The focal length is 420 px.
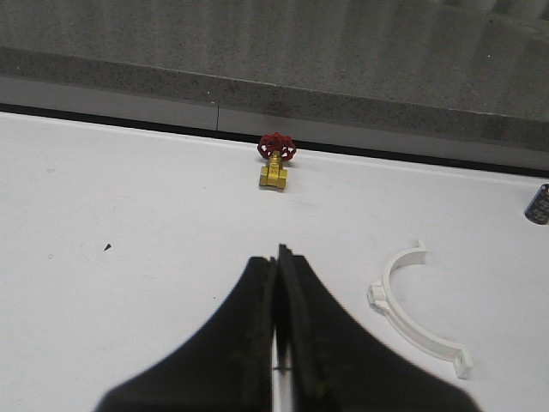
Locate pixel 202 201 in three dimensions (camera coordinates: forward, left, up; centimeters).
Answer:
(50.3, 8.7, -1.7)

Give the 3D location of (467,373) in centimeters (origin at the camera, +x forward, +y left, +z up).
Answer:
(36.9, -16.8, -16.2)

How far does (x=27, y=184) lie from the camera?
1.590ft

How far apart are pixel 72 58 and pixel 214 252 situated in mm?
324

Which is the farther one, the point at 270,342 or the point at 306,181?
the point at 306,181

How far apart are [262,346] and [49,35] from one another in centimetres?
64.2

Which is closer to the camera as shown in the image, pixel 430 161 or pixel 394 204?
pixel 394 204

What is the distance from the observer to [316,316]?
0.09m

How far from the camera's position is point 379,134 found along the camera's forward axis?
606 millimetres

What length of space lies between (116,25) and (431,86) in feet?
1.57

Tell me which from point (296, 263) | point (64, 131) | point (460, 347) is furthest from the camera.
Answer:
point (64, 131)

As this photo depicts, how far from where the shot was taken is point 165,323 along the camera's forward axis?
1.211 ft

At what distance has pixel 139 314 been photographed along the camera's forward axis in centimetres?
37.2

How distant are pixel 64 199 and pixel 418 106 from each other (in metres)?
0.46

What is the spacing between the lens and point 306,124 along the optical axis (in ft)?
1.98

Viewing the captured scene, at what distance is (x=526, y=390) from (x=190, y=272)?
1.041 ft

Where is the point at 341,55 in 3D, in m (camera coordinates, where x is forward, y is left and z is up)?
(0.671, -0.106, 0.209)

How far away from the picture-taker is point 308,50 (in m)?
0.67

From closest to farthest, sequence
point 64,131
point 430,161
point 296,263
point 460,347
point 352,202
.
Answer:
1. point 296,263
2. point 460,347
3. point 352,202
4. point 64,131
5. point 430,161

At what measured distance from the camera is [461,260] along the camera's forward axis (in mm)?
480

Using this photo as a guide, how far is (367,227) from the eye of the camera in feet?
1.66

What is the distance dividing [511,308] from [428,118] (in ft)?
0.87
